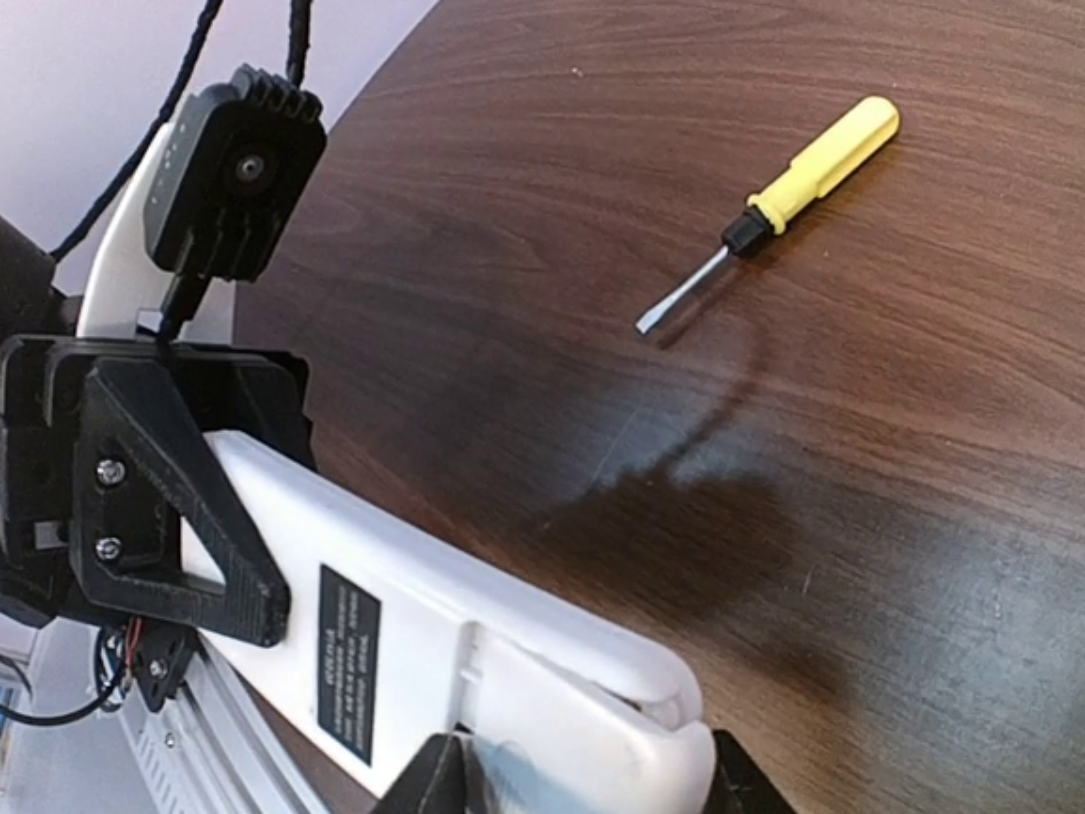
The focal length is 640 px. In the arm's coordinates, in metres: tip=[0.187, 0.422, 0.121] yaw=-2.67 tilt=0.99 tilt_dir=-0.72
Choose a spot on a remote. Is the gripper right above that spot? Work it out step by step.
Remote: at (429, 625)
Going straight down, the gripper lands at: (577, 764)
Gap right in the picture ≈ -0.011 m
Gap up in the picture ≈ 0.022 m
Picture right, in the arm's axes = (cos(yaw), sin(yaw)) = (cos(-2.67), sin(-2.67)) = (-0.891, -0.454)
Picture up, in the arm's axes = (-sin(yaw), cos(yaw)) = (0.454, -0.891)
Move = gap right × picture right + gap up × picture up = -0.011 × (-0.891, -0.454) + 0.022 × (0.454, -0.891) = (0.020, -0.015) m
Target = tip + move = (0.187, 0.422) + (0.020, -0.015) = (0.207, 0.407) m
Distance to move = √(0.020² + (-0.015)²) = 0.025 m
Lined up (within 0.02 m)? 0.025 ≥ 0.02, so no
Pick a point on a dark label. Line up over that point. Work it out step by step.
Dark label: at (348, 662)
Going straight down, the gripper lands at: (577, 764)
Gap right in the picture ≈ -0.035 m
Gap up in the picture ≈ 0.017 m
Picture right, in the arm's axes = (cos(yaw), sin(yaw)) = (cos(-2.67), sin(-2.67)) = (-0.891, -0.454)
Picture up, in the arm's axes = (-sin(yaw), cos(yaw)) = (0.454, -0.891)
Move = gap right × picture right + gap up × picture up = -0.035 × (-0.891, -0.454) + 0.017 × (0.454, -0.891) = (0.039, 0.001) m
Target = tip + move = (0.187, 0.422) + (0.039, 0.001) = (0.226, 0.423) m
Distance to move = √(0.039² + 0.001²) = 0.039 m
Lined up to begin with (within 0.02 m)? 0.039 ≥ 0.02, so no
